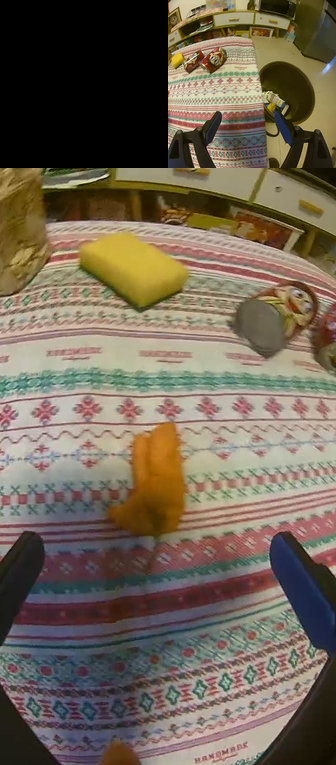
Tell me the distance between the camera and the dark round trash bin @ (x=299, y=77). Use centimetres. Roughly is fine. Leave out the unit. -> 32
Looking at this photo, what's the depth of pixel (x=286, y=29)? Use centimetres. Roughly is fine. Leave out the unit. -> 86
nearer the camera? pixel (x=217, y=35) or pixel (x=247, y=56) -> pixel (x=247, y=56)
Is pixel (x=283, y=108) less than 20 cm away from where the picture was taken? -> No
Pixel (x=229, y=135) closer than 35 cm to the lens? -> Yes
i need the depth for pixel (x=222, y=144)
Use centimetres. Roughly is fine. Leave out the unit. -> 13
Could you estimate how far pixel (x=206, y=51) is from the camera? Use centimetres. Roughly is fine. Leave out the unit. -> 28
